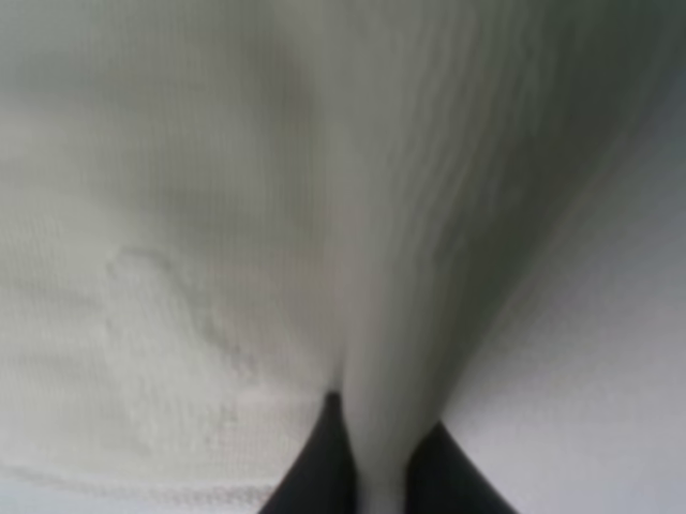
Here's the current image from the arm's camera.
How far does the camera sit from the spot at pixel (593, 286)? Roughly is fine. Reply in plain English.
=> From where the picture was taken, the spot at pixel (593, 286) is about 0.11 m away.
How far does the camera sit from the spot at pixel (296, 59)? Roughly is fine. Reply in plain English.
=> From where the picture was taken, the spot at pixel (296, 59) is about 0.09 m away.
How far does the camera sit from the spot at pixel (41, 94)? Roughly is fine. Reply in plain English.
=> From where the picture was taken, the spot at pixel (41, 94) is about 0.09 m away.
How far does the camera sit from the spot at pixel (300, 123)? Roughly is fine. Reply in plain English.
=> From where the picture was taken, the spot at pixel (300, 123) is about 0.10 m away.
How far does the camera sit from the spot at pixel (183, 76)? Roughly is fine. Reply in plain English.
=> From where the picture was taken, the spot at pixel (183, 76) is about 0.09 m away.
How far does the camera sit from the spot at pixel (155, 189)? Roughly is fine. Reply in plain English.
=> From where the picture was taken, the spot at pixel (155, 189) is about 0.10 m away.
